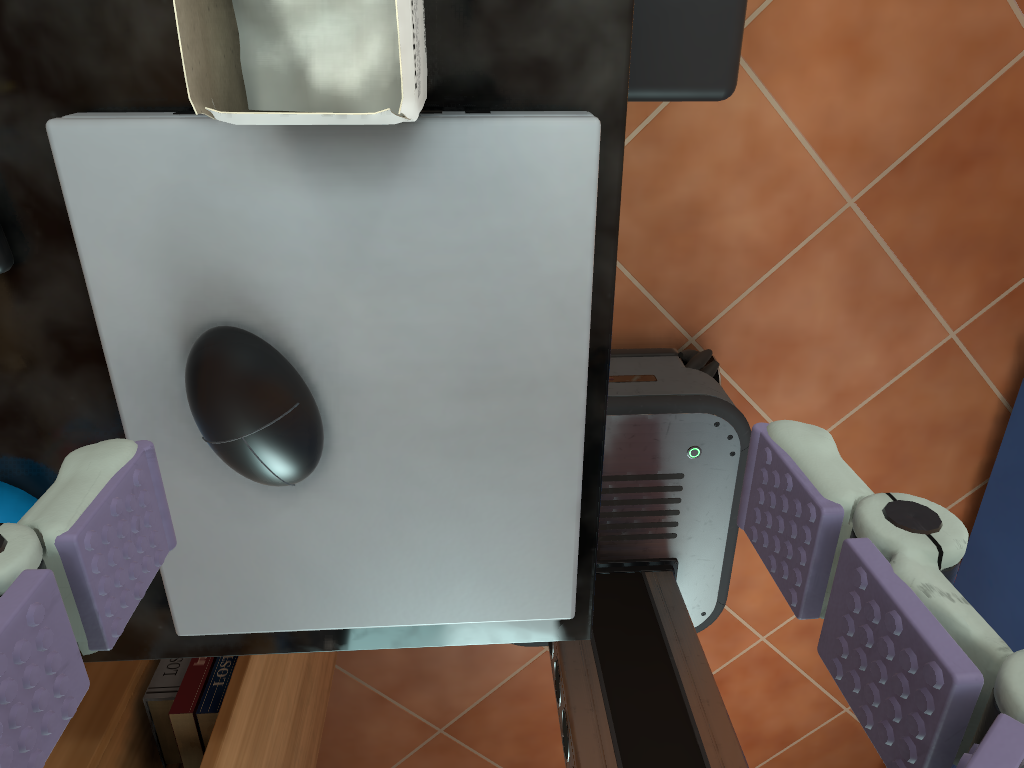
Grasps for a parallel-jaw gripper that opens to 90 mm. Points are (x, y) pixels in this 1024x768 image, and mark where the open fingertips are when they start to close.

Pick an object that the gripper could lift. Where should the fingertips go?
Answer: [[186, 422], [330, 387]]

